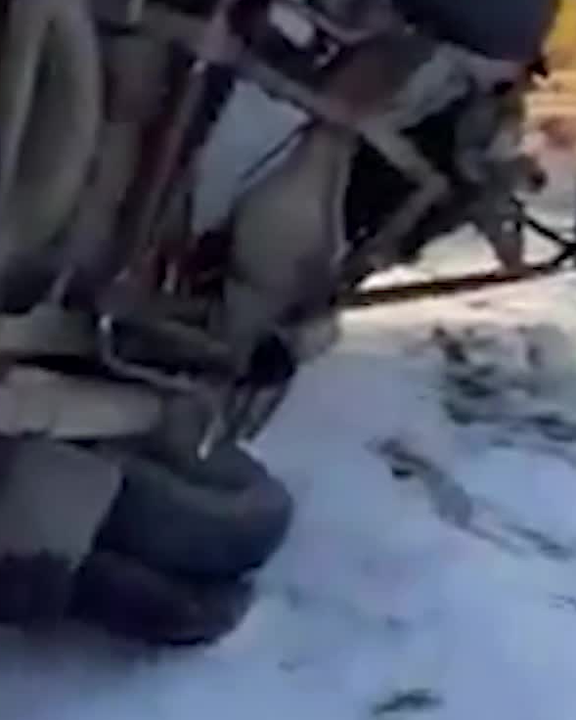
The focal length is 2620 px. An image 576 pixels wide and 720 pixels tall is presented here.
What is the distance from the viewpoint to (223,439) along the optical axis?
3390 mm

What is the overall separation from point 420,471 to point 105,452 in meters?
1.00

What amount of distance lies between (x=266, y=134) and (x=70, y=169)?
1.74 ft

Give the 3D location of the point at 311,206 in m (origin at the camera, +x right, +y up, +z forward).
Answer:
(0.03, 0.19, 3.34)

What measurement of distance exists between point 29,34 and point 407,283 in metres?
1.84

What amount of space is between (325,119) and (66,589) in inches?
27.2

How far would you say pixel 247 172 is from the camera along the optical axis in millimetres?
3354

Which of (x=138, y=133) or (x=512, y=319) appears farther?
(x=512, y=319)

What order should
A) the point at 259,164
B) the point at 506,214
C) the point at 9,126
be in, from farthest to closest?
the point at 506,214 → the point at 259,164 → the point at 9,126

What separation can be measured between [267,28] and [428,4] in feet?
0.64

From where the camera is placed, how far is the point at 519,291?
5281 millimetres

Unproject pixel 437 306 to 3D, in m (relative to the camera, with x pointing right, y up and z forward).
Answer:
(0.29, 0.10, 5.04)

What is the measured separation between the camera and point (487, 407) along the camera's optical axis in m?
4.39

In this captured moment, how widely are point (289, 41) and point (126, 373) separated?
0.47 metres

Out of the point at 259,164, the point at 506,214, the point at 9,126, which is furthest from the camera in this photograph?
the point at 506,214

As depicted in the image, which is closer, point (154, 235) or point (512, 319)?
point (154, 235)

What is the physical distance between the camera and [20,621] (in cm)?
307

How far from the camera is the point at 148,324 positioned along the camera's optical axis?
3087 millimetres

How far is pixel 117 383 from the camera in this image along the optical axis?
3067 mm

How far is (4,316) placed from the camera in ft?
9.37

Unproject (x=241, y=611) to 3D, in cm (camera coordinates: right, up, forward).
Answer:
(-6, -32, 328)

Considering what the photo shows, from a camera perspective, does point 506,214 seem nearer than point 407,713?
No

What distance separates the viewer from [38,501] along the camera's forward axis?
9.84 feet
